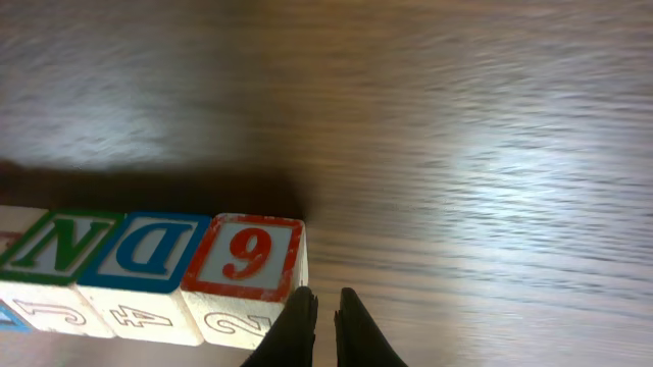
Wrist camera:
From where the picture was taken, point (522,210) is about 0.094m away.
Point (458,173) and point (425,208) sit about 0.015m from each other.
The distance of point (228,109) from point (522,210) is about 0.086m.
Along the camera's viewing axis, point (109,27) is 0.074m out.
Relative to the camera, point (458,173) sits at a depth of 0.089m.
